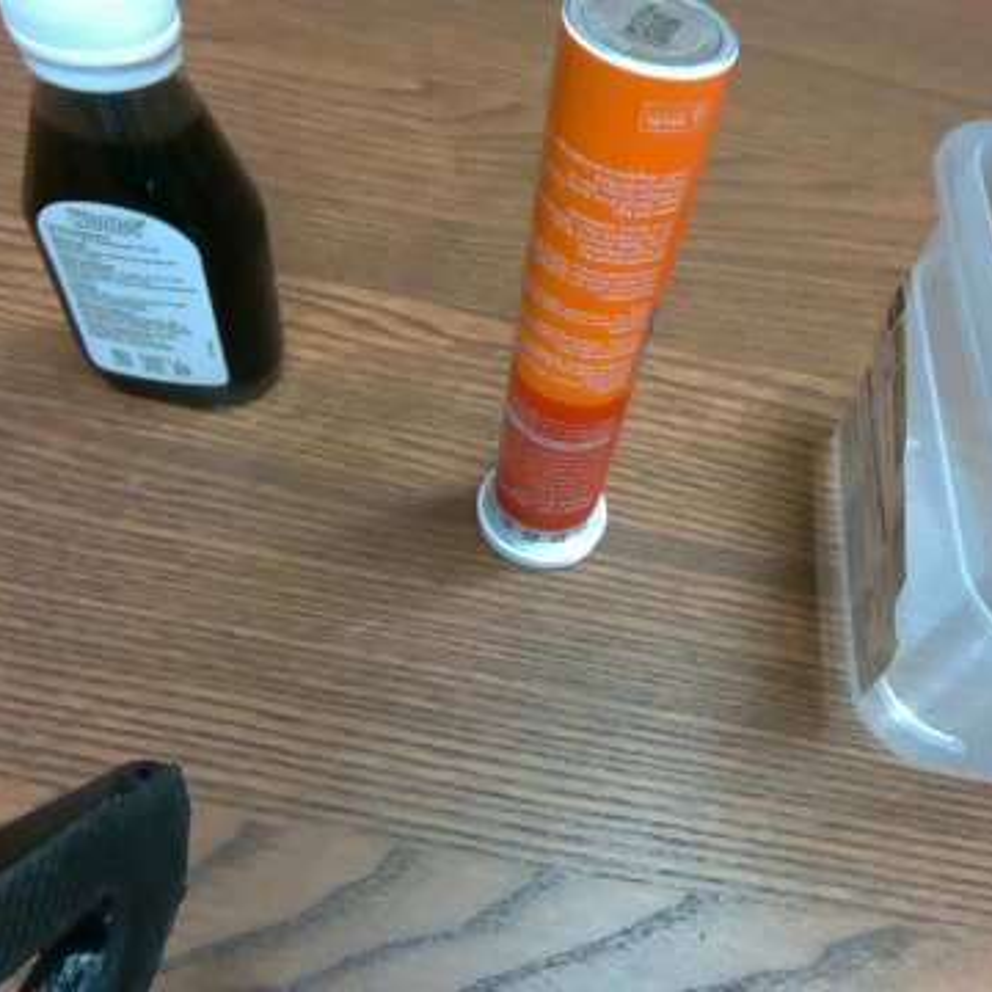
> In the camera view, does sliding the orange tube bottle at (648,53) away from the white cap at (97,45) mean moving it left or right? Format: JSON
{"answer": "right"}
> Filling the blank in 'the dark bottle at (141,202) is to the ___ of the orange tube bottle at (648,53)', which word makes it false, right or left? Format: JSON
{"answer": "right"}
